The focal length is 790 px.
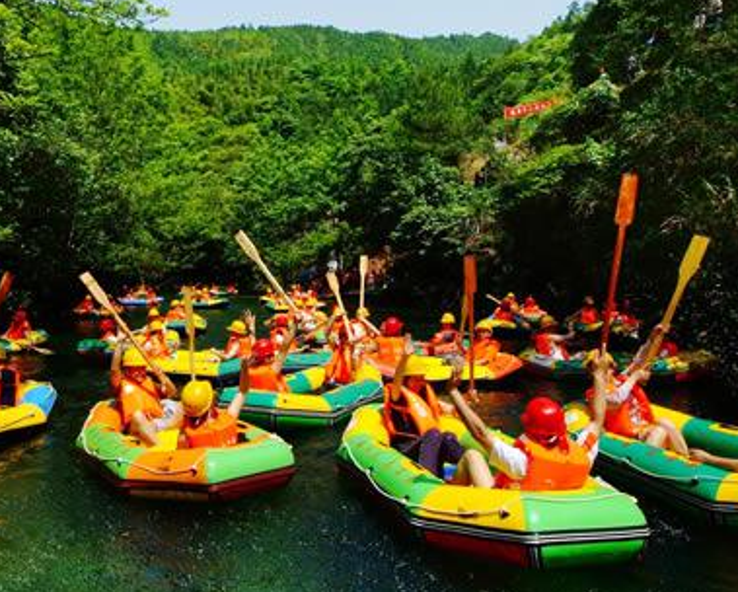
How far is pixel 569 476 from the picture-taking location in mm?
6486

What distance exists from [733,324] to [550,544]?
9.50 m

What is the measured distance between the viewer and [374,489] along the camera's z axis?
776 centimetres

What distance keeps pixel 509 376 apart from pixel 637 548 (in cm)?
887

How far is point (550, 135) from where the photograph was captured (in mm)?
27498

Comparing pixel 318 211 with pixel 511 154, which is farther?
pixel 318 211

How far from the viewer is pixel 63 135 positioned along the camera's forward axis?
22623 millimetres

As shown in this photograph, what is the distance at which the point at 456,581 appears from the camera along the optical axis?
6.46m

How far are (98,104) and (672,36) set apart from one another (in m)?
23.6

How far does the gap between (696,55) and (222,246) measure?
30.8 m

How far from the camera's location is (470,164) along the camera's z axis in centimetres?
3333

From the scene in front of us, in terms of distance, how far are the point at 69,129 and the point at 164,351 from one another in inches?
556

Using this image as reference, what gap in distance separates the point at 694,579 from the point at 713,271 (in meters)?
8.88

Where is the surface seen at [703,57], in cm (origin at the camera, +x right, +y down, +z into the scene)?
(571, -411, 1391)

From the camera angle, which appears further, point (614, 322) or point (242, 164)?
point (242, 164)

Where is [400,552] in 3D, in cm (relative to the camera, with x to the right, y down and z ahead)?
(25, 218, 706)

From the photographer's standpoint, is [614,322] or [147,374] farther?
[614,322]

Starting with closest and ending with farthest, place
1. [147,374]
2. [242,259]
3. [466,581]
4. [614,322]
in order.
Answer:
[466,581]
[147,374]
[614,322]
[242,259]

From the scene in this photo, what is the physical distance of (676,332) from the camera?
17.0 meters

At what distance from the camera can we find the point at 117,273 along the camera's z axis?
3363cm

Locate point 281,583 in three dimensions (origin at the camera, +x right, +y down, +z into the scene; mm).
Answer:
(-714, 2283, 6520)

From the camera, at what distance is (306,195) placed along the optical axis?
41.5 meters

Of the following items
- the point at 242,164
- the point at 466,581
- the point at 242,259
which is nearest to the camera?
the point at 466,581
